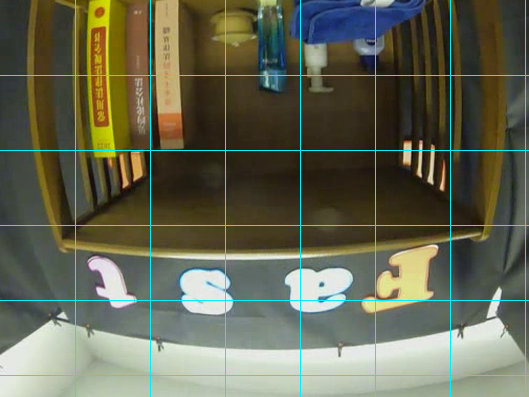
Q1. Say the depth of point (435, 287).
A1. Maybe 125.7 cm.

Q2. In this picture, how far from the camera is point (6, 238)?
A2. Estimated at 119.1 cm.

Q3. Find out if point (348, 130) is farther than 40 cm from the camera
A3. Yes

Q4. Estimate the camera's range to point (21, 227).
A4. Depth: 120.4 cm.

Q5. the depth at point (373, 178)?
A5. 64.4 cm or so.

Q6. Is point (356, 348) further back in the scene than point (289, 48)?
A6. Yes

